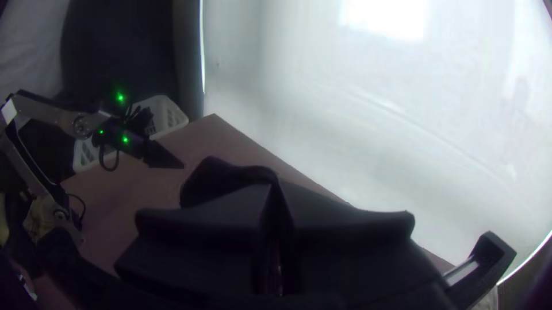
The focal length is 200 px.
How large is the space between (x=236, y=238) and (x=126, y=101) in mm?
390

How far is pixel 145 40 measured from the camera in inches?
44.09

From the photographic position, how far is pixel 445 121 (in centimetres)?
36.0

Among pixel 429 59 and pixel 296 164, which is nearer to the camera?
pixel 429 59

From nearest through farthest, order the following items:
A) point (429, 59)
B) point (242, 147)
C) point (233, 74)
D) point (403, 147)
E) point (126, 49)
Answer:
point (429, 59) < point (403, 147) < point (242, 147) < point (233, 74) < point (126, 49)

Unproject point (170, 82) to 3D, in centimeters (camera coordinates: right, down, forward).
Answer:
(-86.7, -40.4, 141.7)

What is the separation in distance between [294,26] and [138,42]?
1236 millimetres

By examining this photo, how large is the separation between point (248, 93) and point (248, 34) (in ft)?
0.838

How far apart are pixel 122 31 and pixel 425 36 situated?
166.9 centimetres

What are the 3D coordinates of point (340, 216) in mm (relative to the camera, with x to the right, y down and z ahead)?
(16, 22, 45)

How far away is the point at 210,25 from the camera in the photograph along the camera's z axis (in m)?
0.881

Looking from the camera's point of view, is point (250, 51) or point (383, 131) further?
point (250, 51)

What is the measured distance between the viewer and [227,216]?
48 millimetres

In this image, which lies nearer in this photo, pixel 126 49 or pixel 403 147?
pixel 403 147

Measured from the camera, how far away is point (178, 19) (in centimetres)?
113.5

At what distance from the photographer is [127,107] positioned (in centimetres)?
30.3

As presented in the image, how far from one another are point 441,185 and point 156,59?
5.845 ft

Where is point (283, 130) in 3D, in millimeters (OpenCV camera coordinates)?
(26, -4, 766)

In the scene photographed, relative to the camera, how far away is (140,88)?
126.1 cm

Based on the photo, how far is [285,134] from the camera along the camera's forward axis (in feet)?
2.503

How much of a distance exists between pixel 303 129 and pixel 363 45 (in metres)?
0.356

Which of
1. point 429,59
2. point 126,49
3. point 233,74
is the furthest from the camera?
point 126,49

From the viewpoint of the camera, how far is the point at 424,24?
1.051ft
